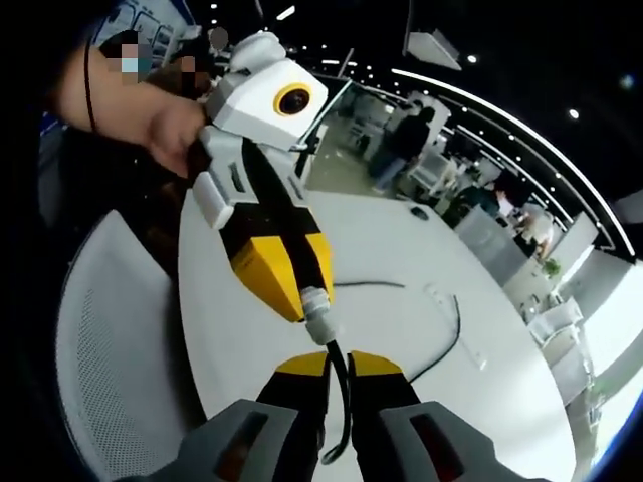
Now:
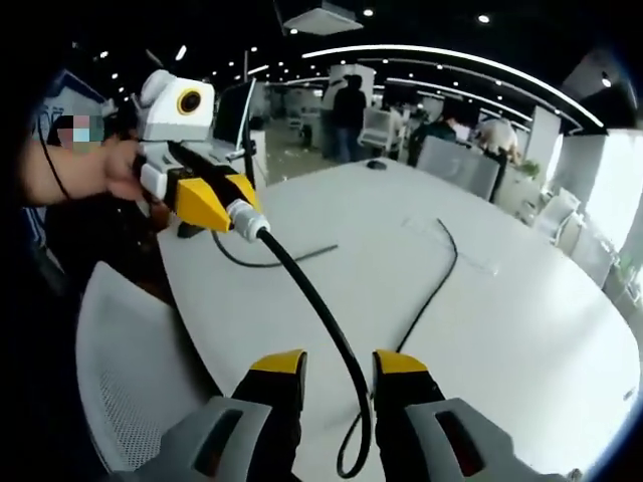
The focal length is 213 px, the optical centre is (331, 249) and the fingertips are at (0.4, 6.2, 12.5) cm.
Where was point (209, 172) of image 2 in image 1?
[287, 219]
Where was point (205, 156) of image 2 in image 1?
[285, 182]
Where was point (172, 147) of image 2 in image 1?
[246, 150]
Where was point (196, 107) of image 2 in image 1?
[297, 112]
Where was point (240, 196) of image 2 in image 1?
[320, 280]
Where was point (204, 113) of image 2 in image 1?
[302, 121]
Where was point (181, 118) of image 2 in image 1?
[273, 117]
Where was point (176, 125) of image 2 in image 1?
[263, 122]
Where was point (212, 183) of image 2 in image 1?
[290, 246]
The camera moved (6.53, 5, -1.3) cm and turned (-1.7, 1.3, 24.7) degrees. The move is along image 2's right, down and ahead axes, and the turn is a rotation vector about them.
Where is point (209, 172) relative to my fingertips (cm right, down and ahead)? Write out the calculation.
Match in image 1: (287, 219)
Lens distortion: too large to triangulate
Depth by eye ≈ 14.8 cm
Right of the camera ≈ -10.2 cm
Down from the camera ≈ -6.5 cm
Offset = (right, down, depth) - fingertips = (-10.2, -6.5, 14.8) - (0.4, 6.2, 12.5) = (-10.6, -12.7, 2.3) cm
Between the fingers? no
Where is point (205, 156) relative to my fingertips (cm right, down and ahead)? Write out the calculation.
Match in image 1: (285, 182)
Lens distortion: too large to triangulate
Depth by eye ≈ 15.9 cm
Right of the camera ≈ -11.7 cm
Down from the camera ≈ -8.7 cm
Offset = (right, down, depth) - fingertips = (-11.7, -8.7, 15.9) - (0.4, 6.2, 12.5) = (-12.1, -14.9, 3.4) cm
Between the fingers? no
